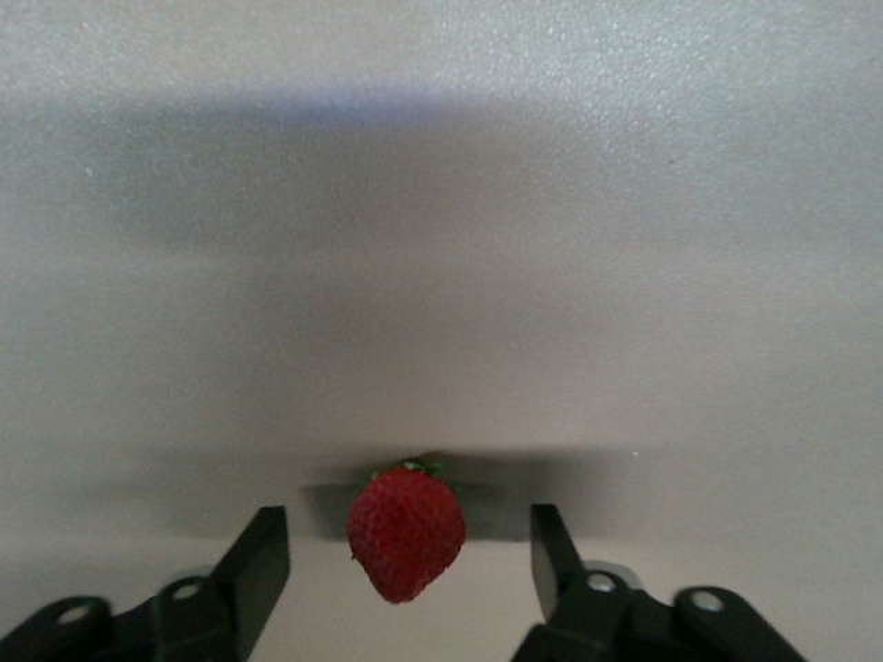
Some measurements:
The estimated depth of the strawberry from the camera is 134 millimeters.
The true width of the strawberry is 29 millimeters.
